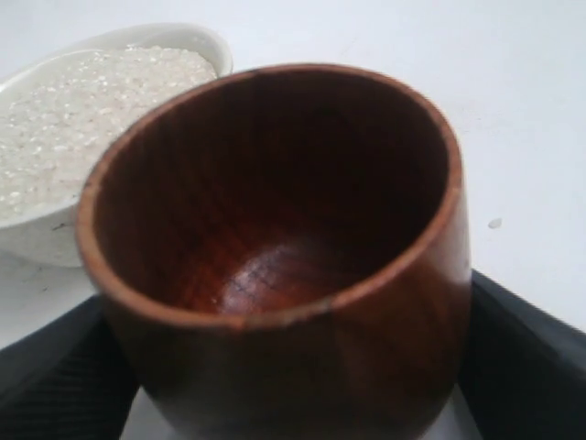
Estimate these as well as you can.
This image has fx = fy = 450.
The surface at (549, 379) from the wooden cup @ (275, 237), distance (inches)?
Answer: roughly 2.9 inches
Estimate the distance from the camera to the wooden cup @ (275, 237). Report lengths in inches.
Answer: roughly 5.0 inches
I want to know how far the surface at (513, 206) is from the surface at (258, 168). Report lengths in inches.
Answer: roughly 3.9 inches
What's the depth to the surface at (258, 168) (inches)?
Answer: roughly 4.6 inches
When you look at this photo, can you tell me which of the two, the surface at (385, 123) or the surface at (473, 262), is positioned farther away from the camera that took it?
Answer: the surface at (473, 262)
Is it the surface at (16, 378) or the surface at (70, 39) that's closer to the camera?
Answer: the surface at (16, 378)
